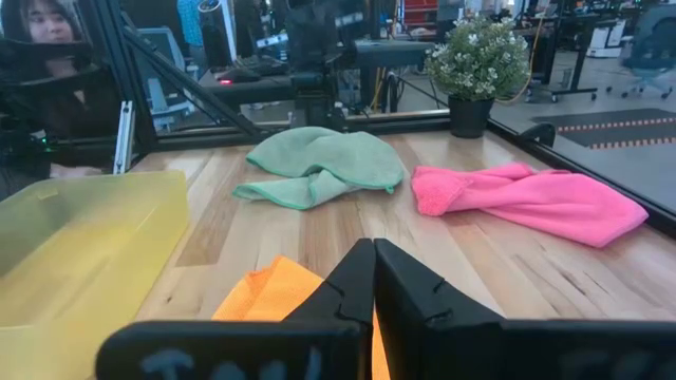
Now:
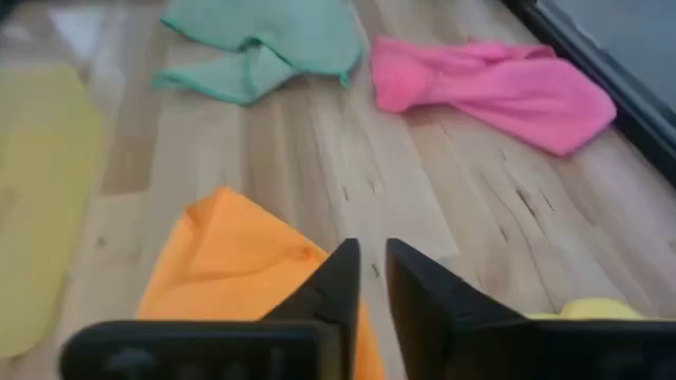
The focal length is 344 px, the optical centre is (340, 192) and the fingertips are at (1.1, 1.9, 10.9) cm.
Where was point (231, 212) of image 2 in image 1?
[285, 275]
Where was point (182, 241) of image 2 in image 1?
[239, 298]
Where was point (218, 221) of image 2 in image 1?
[272, 281]
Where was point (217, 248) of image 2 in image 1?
[269, 303]
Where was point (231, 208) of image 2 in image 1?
[286, 272]
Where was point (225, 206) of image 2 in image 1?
[280, 270]
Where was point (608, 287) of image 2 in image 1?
out of view
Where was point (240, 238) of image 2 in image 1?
[292, 295]
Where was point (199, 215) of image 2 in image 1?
[257, 280]
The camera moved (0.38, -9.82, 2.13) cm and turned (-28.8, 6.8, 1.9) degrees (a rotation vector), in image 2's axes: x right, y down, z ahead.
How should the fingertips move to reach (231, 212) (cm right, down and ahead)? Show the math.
Match in image 1: (285, 275)
Lens distortion: small
Without the rotation = (285, 275) rotated by (28.8, -6.8, -1.9) degrees = (241, 101)
Disparity in y = 101 - 212 = -111 px
Pixels from centre = 101 - 192 = -91 px
Depth = (focal length * move down - pixels from centre * move ahead) / disparity = (344 * (-9.82) - (-91) * 2.13) / (-111) = (-3378.08 - (-193.83)) / (-111) = -3184.25 / (-111) = 28.7 cm
Right of the camera = (x - centre x) * depth / focal length = (231 - 340) * 28.7 / 344 = -9.1 cm
Down from the camera = (y - centre y) * depth / focal length = (212 - 192) * 28.7 / 344 = 1.7 cm
Offset = (right, down, depth) - fingertips = (-9.1, 1.7, 28.7) - (1.1, 1.9, 10.9) = (-10.2, -0.2, 17.8) cm
Between the fingers? no
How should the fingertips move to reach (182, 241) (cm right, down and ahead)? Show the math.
Match in image 1: (239, 298)
Lens distortion: small
Without the rotation = (239, 298) rotated by (28.8, -6.8, -1.9) degrees = (196, 126)
Disparity in y = 126 - 241 = -115 px
Pixels from centre = 126 - 192 = -66 px
Depth = (focal length * move down - pixels from centre * move ahead) / disparity = (344 * (-9.82) - (-66) * 2.13) / (-115) = (-3378.08 - (-140.58)) / (-115) = -3237.5 / (-115) = 28.2 cm
Right of the camera = (x - centre x) * depth / focal length = (182 - 340) * 28.2 / 344 = -13.0 cm
Down from the camera = (y - centre y) * depth / focal length = (241 - 192) * 28.2 / 344 = 4.0 cm
Offset = (right, down, depth) - fingertips = (-13.0, 4.0, 28.2) - (1.1, 1.9, 10.9) = (-14.1, 2.1, 17.3) cm
Between the fingers? no
